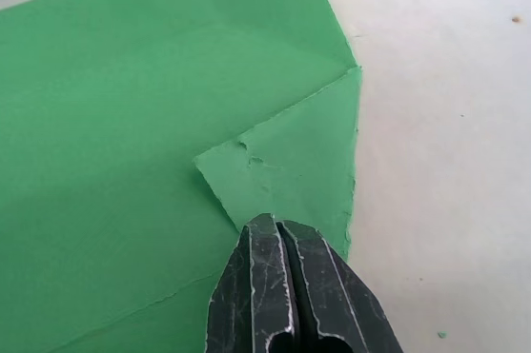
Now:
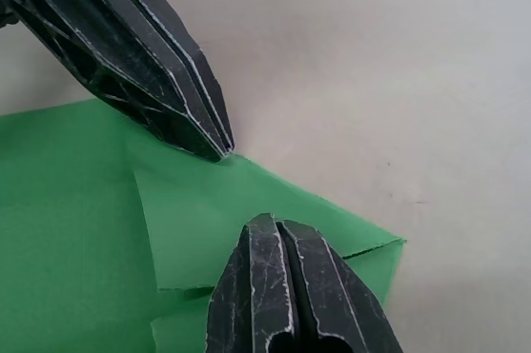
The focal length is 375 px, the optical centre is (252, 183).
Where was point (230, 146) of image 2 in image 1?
moved
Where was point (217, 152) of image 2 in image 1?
moved
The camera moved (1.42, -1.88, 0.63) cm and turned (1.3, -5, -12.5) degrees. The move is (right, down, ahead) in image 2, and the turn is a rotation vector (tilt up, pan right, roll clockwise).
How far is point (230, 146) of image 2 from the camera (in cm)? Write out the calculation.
Same point in image 1: it moved, so can't triangulate
Depth ≈ 11.1 cm
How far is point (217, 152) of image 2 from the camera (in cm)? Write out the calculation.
Same point in image 1: it moved, so can't triangulate
Depth ≈ 10.9 cm
